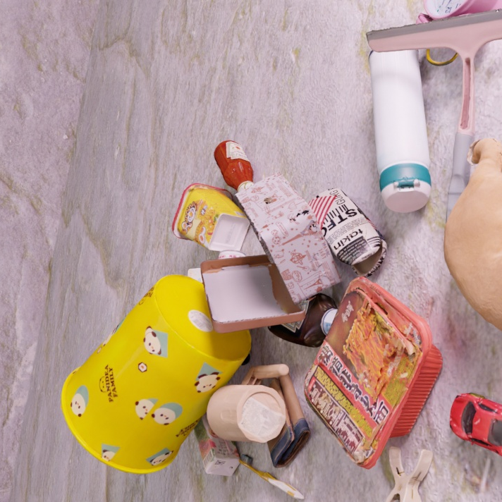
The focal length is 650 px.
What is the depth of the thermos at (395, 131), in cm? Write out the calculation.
Opposite edges: (394, 51), (407, 213)
Real size across the view: about 20.8 cm
Apparent size = sqrt((407 - 394)^2 + (213 - 51)^2) = 163 px
Depth = focal length * real size / apparent size = 650 * 20.8 / 163 = 82.9 cm
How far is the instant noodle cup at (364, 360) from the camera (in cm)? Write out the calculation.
Opposite edges: (406, 306), (338, 442)
Real size across the view: about 18.0 cm
Apparent size = sqrt((406 - 338)^2 + (442 - 306)^2) = 152 px
Depth = focal length * real size / apparent size = 650 * 18.0 / 152 = 77.0 cm
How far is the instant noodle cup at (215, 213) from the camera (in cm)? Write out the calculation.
Opposite edges: (178, 204), (248, 230)
Real size across the view: about 14.2 cm
Apparent size = sqrt((248 - 178)^2 + (230 - 204)^2) = 75 px
Depth = focal length * real size / apparent size = 650 * 14.2 / 75 = 123.1 cm
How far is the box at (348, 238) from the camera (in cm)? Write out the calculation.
Opposite edges: (318, 194), (375, 271)
Real size across the view: about 13.3 cm
Apparent size = sqrt((375 - 318)^2 + (271 - 194)^2) = 96 px
Depth = focal length * real size / apparent size = 650 * 13.3 / 96 = 90.1 cm
